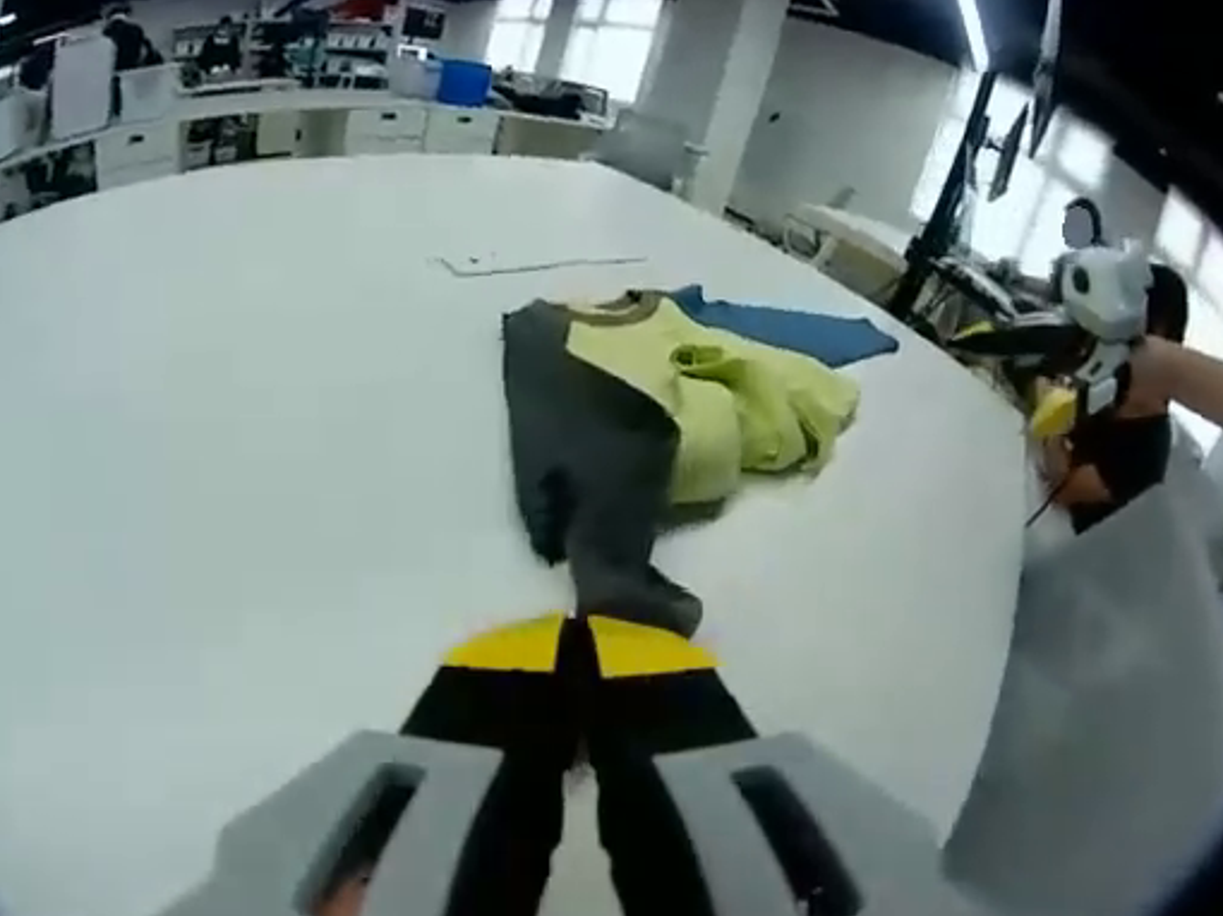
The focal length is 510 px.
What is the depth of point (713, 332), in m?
0.495
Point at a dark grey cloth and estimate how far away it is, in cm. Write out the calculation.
Position in the image: (593, 447)
Edges: (517, 482), (671, 461)
Span in the image = sqrt((671 - 517)^2 + (482 - 461)^2) = 155 px
Physical span: about 8.4 cm
Distance = focal length * physical span / span in the image = 510 * 8.4 / 155 = 27.6 cm
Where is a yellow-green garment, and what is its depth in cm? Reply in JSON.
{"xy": [754, 406], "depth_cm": 33.3}
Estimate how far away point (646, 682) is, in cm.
8.2
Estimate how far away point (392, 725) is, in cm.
15.5
